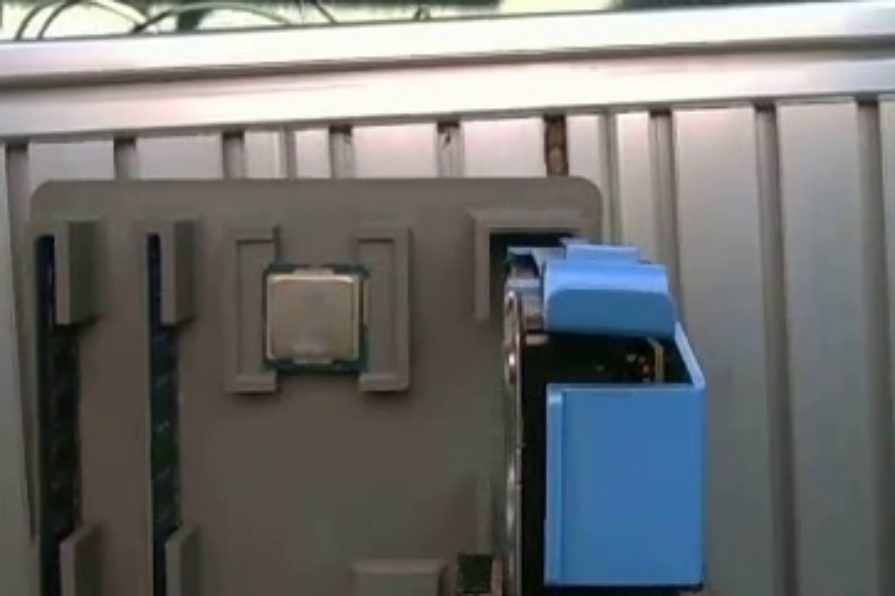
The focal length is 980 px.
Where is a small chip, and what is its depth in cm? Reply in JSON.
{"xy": [312, 302], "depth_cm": 34.5}
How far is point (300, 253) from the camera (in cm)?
35.2
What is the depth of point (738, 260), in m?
0.37
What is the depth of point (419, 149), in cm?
36.6
